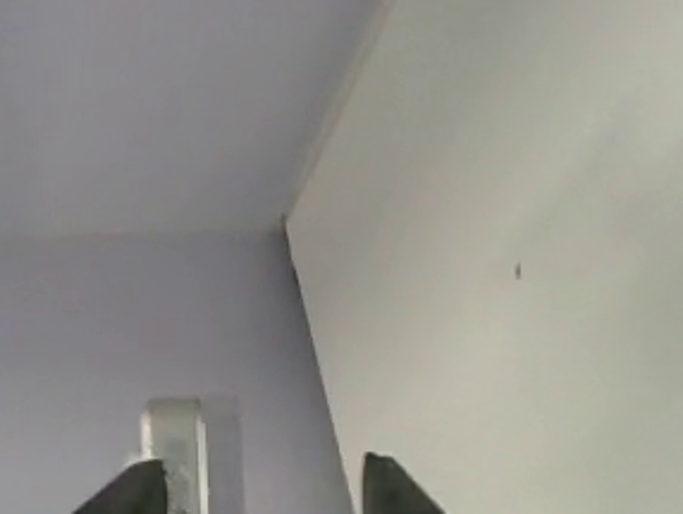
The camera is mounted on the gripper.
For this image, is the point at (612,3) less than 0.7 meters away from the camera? Yes.
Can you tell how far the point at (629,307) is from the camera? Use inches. Approximately 16.1 inches.
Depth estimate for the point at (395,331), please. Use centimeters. Approximately 62.9 centimeters.
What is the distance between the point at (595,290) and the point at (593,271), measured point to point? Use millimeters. Approximately 9 millimeters.
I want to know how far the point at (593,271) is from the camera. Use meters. Approximately 0.432 meters.
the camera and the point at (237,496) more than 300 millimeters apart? No.
